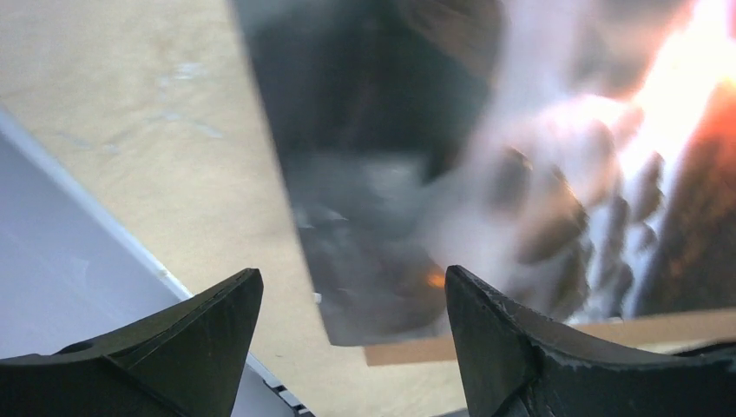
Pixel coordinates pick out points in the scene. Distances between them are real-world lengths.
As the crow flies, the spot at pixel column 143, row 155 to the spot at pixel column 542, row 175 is 7.6 inches.
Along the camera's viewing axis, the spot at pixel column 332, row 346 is 9.7 inches out.
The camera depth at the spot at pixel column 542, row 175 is 7.1 inches.
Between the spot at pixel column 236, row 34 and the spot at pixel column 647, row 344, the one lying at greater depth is the spot at pixel column 647, row 344.
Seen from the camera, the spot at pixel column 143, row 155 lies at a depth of 6.9 inches.
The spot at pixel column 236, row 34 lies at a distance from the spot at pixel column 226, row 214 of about 3.5 inches.
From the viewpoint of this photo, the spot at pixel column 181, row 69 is 6.1 inches away.
